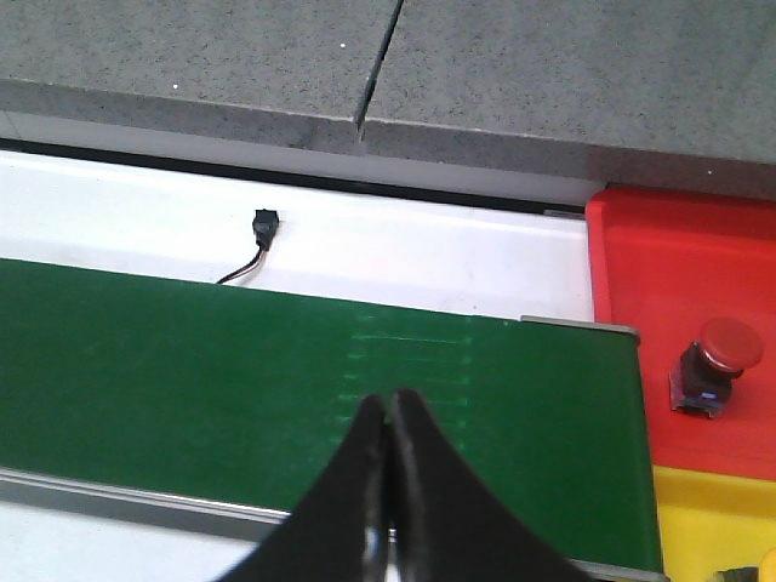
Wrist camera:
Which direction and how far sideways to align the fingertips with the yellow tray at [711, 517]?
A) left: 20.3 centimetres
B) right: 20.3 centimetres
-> B
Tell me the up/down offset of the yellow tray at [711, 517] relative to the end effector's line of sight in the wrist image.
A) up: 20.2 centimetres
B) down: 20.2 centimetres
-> B
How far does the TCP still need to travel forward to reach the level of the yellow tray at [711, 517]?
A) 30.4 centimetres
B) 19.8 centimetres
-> B
